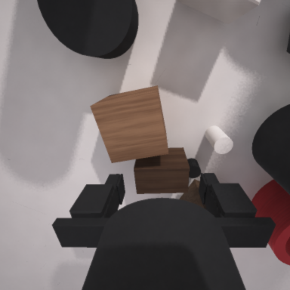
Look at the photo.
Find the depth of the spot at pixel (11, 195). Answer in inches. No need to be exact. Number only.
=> 8
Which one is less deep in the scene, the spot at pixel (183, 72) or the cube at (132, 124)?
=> cube at (132, 124)
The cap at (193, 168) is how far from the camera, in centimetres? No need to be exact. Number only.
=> 15
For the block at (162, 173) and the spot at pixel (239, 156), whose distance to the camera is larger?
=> spot at pixel (239, 156)
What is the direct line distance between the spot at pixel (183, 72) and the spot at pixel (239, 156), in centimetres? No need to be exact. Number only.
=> 10
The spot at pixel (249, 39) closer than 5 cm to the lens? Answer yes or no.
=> no
